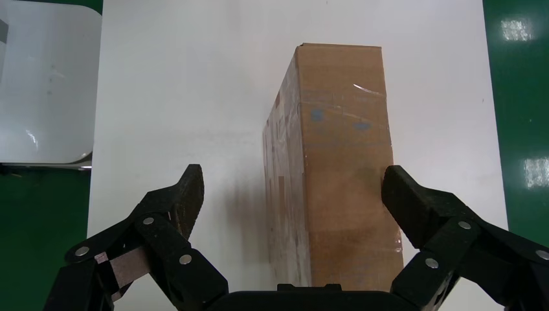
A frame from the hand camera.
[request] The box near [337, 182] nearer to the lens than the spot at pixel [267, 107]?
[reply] Yes.
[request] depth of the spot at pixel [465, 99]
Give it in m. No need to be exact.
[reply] Approx. 0.41m.
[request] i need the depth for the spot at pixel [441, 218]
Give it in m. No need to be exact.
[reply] Approx. 0.10m.
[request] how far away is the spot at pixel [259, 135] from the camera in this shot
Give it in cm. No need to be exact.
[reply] Approx. 39cm.
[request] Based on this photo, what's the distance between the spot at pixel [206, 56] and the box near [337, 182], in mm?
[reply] Approx. 328mm.
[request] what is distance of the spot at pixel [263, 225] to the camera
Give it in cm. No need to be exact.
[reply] Approx. 37cm.
